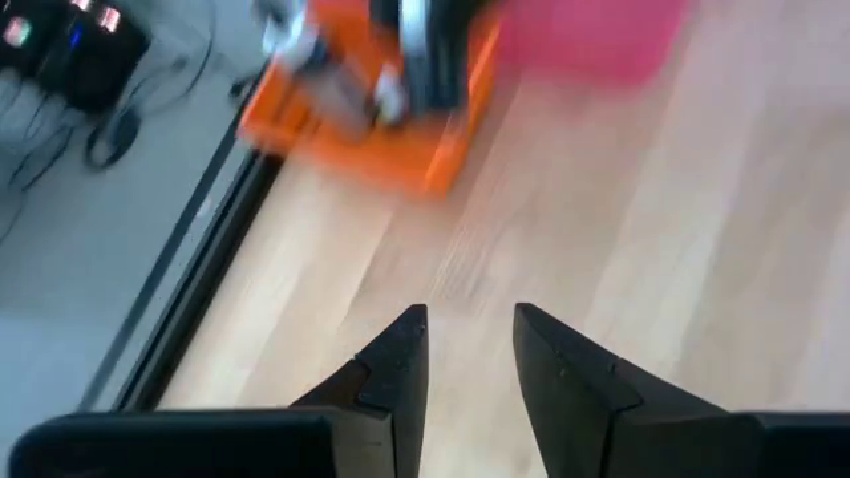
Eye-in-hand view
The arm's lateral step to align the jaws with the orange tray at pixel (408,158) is 25mm left.
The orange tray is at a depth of 304mm.
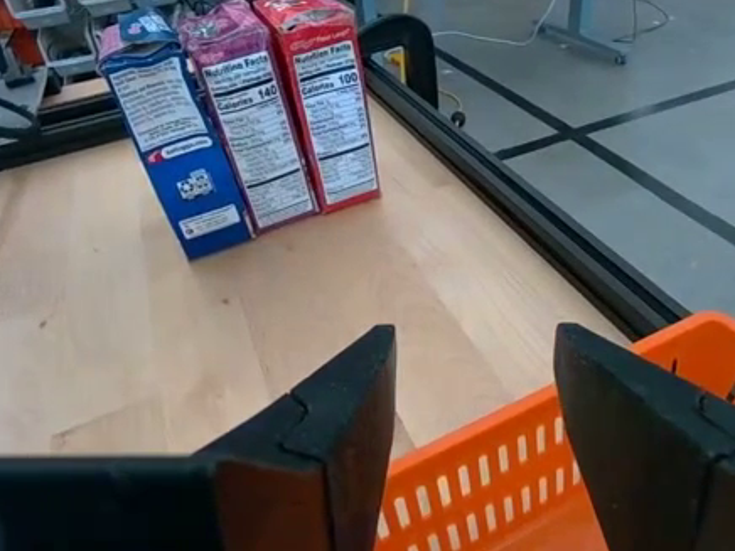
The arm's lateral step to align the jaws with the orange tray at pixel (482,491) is 9mm right.
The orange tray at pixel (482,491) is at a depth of 172mm.
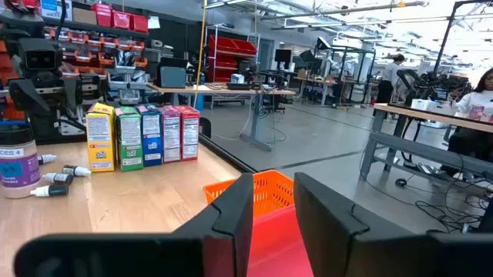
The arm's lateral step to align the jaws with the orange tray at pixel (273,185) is 35mm right.
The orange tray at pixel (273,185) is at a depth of 456mm.
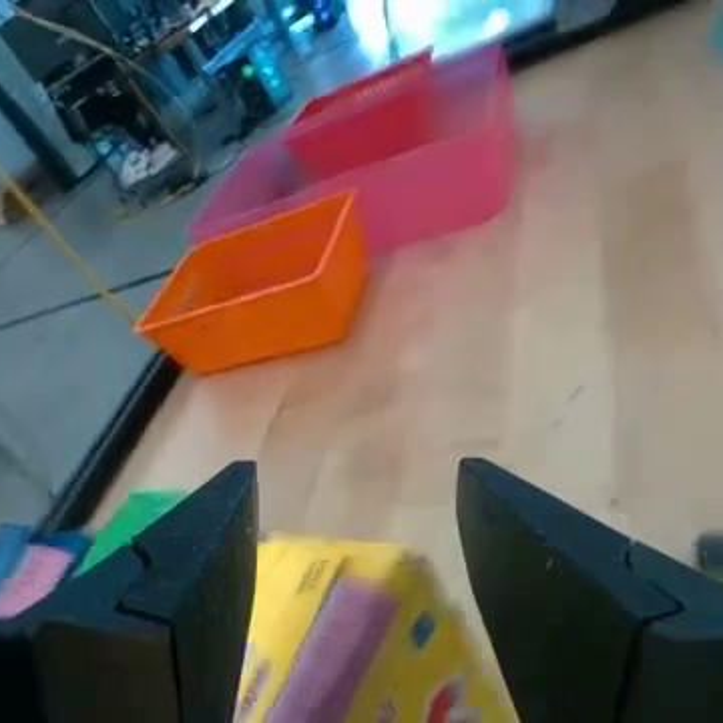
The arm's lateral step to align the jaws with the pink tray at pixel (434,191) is 84mm right.
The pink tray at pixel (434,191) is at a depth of 441mm.
